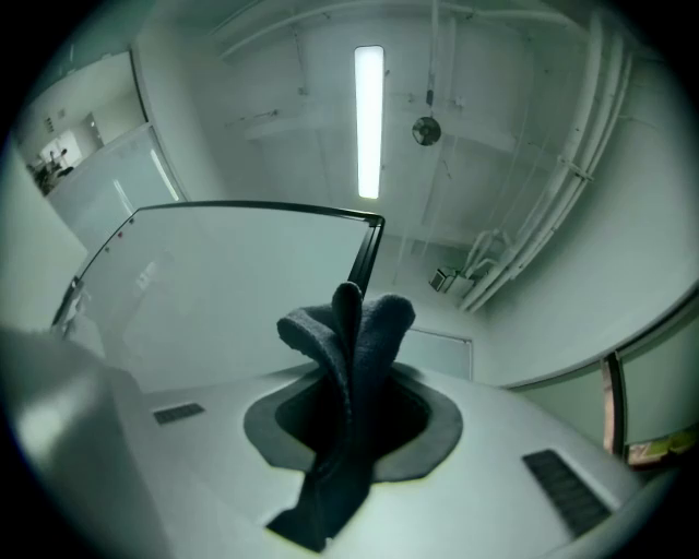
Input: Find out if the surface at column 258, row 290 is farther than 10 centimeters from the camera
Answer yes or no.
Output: Yes.
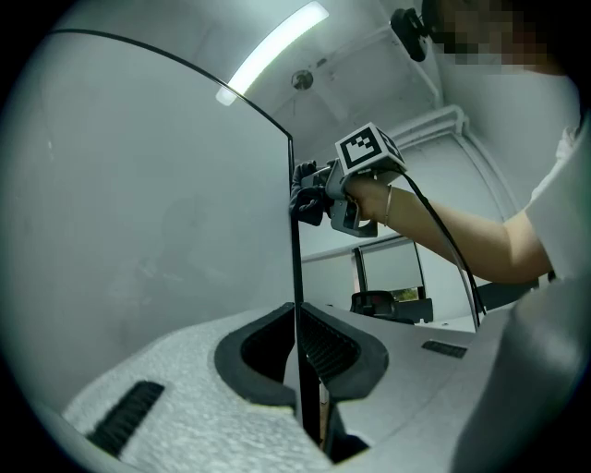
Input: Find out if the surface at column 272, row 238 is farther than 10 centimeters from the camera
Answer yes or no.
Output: Yes.
